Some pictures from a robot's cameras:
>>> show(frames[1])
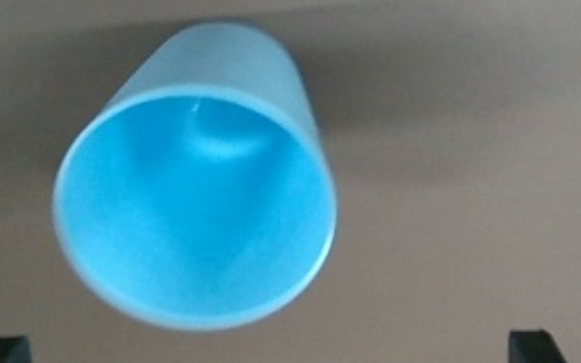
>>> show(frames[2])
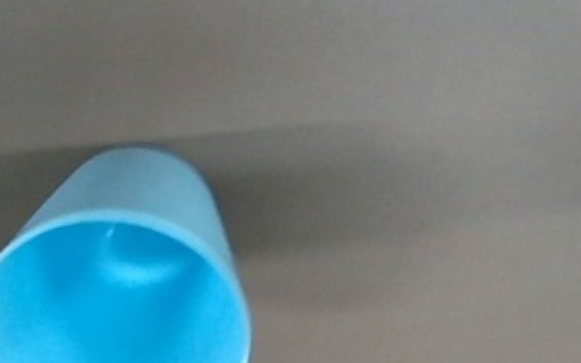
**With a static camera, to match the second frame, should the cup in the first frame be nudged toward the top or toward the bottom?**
toward the bottom

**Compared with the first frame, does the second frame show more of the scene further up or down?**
up

